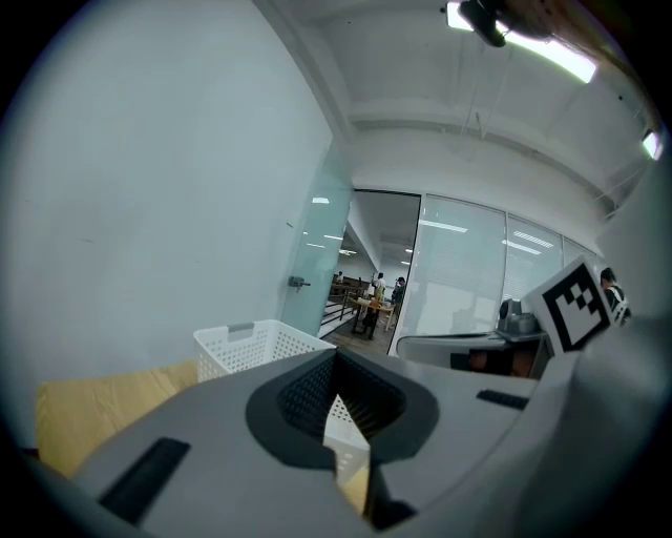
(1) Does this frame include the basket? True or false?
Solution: true
